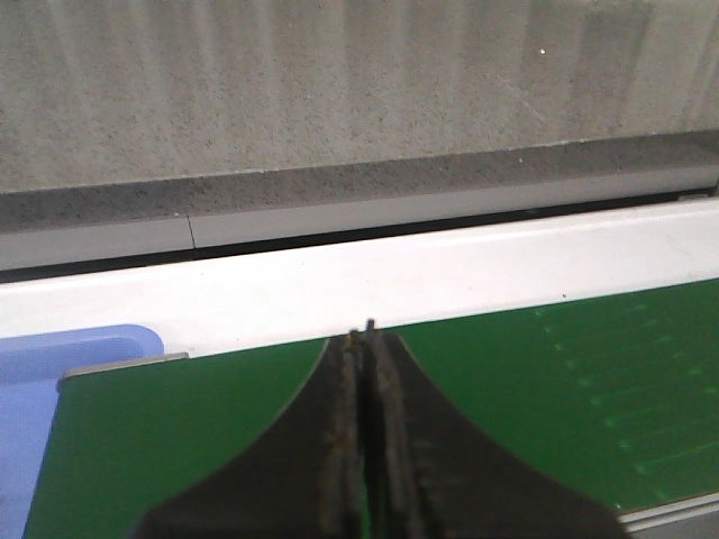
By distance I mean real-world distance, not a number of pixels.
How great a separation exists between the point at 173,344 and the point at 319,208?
0.620 feet

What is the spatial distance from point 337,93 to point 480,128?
147 mm

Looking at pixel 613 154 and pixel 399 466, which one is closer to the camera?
pixel 399 466

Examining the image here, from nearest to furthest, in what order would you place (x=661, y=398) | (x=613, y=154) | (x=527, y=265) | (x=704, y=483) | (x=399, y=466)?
(x=399, y=466), (x=704, y=483), (x=661, y=398), (x=527, y=265), (x=613, y=154)

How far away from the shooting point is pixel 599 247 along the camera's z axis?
0.56 meters

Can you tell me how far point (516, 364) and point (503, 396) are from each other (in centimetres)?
2.9

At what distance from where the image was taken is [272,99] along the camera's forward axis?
0.49m

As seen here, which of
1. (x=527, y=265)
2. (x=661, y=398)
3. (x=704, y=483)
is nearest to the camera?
(x=704, y=483)

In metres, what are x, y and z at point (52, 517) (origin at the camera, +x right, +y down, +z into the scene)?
(-0.157, 0.139, 0.282)

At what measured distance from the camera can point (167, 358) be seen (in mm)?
359

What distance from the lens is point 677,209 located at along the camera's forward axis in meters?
0.61

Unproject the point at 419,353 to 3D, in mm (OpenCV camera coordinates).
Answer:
(39, 72, 365)

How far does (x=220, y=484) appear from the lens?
0.06 m

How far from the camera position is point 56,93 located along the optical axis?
0.46 meters

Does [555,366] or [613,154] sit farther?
[613,154]

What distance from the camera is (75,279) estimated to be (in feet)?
1.71

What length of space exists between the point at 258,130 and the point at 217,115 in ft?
0.12

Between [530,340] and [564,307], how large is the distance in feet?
0.15

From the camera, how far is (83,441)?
0.32 m

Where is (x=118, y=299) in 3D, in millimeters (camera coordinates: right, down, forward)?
(-218, 49, 500)

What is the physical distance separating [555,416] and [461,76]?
31.8 centimetres

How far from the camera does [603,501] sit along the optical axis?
0.946 ft
